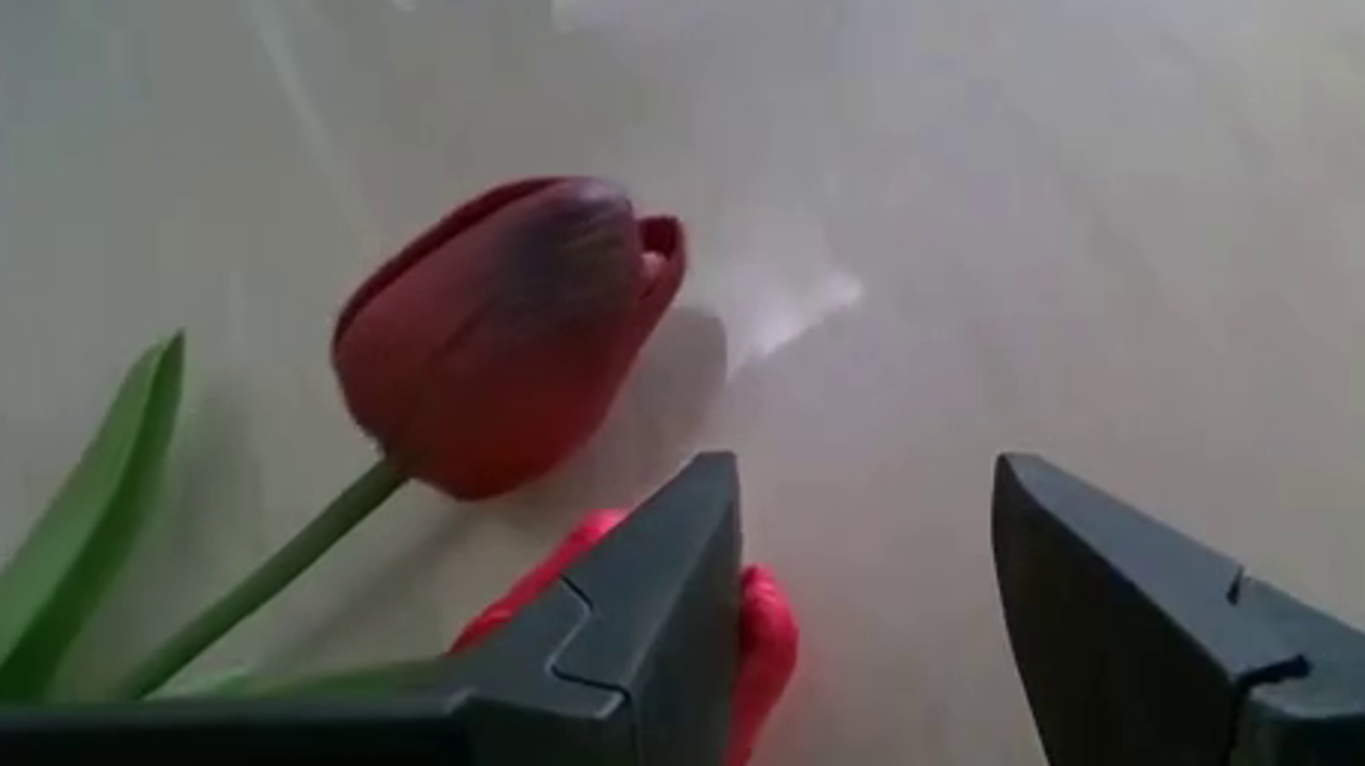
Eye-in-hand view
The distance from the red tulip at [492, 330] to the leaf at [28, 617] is 74 millimetres.
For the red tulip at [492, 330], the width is 41 millimetres.
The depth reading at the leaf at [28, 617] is 123 millimetres.
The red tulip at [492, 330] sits 110 millimetres from the camera.
